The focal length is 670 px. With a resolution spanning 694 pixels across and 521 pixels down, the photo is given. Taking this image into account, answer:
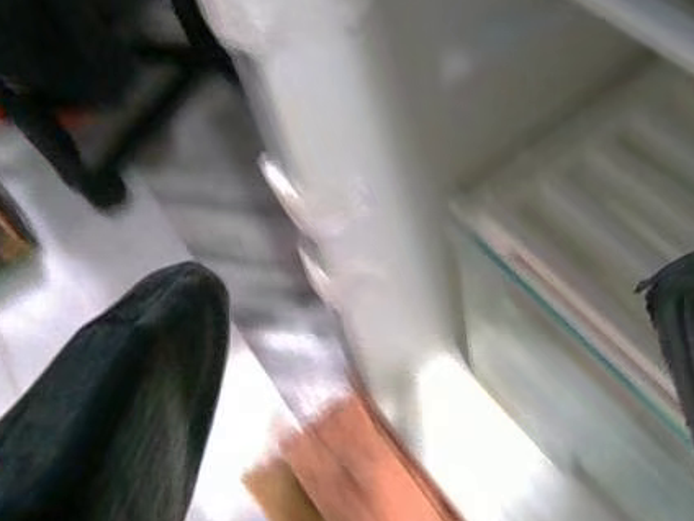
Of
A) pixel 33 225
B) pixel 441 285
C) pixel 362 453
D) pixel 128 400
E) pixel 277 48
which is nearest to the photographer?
pixel 128 400

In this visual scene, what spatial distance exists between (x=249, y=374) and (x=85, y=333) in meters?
0.76

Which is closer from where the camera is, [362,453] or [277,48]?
[277,48]

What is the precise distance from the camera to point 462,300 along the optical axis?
402mm

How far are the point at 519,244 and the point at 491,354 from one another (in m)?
0.13

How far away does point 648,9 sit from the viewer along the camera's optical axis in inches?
6.59

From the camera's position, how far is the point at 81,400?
0.215 feet

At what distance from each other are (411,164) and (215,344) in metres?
0.24

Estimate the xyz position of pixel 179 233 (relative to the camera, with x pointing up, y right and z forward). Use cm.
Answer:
(3.8, -23.5, 94.7)

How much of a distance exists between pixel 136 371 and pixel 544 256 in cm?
25.2

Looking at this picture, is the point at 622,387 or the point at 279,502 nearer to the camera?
the point at 622,387

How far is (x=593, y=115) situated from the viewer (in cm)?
33.1

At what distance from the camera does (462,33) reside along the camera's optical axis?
0.908ft

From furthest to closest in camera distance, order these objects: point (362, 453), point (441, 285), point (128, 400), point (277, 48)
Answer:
point (362, 453), point (441, 285), point (277, 48), point (128, 400)

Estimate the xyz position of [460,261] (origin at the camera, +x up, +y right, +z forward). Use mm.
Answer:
(-1, 63, 362)

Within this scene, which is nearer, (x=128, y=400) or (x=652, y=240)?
(x=128, y=400)

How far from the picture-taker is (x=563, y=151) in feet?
1.06

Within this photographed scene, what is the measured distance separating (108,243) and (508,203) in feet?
2.53

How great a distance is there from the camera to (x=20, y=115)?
31.56 inches

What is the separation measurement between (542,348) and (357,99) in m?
0.16

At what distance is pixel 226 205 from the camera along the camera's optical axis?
95.8 centimetres

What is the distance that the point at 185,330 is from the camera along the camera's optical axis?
0.280 feet

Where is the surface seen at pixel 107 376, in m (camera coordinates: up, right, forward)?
(-0.012, -0.024, 0.069)
